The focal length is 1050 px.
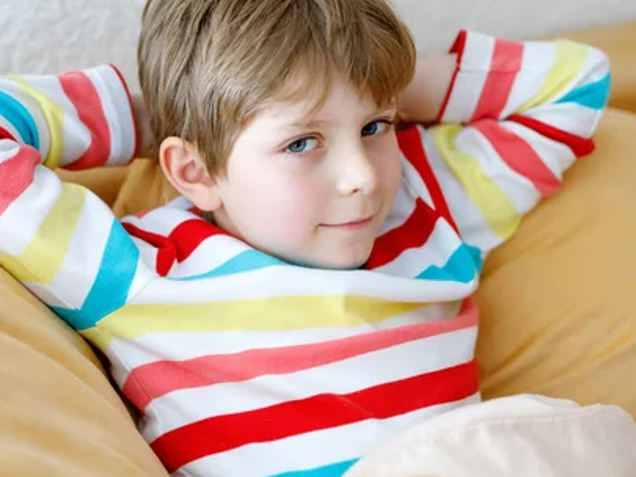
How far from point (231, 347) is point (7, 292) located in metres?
0.18

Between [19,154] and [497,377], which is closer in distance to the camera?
[19,154]

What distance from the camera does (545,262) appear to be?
1032 millimetres

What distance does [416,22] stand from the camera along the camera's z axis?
127cm

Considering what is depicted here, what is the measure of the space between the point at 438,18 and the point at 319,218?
0.51 meters

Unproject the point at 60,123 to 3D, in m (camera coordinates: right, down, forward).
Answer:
(-0.22, -0.10, 0.90)

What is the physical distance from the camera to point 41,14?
1062 millimetres

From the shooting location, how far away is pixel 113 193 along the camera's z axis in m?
1.07

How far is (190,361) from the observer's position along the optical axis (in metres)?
0.85

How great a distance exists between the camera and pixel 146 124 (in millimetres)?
978

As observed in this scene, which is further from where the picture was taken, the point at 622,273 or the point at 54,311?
the point at 622,273

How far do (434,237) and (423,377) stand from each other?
0.15m

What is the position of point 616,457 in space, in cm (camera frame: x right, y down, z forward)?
(23, 17, 81)

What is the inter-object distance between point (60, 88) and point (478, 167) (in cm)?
40

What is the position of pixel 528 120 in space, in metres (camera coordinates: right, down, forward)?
(0.21, -0.12, 1.04)

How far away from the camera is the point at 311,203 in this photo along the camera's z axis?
86 centimetres

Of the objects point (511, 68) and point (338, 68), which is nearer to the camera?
point (338, 68)

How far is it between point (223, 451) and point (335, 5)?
0.37m

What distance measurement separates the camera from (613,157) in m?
1.10

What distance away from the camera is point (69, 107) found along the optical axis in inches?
36.3

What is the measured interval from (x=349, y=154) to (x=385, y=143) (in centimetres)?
6
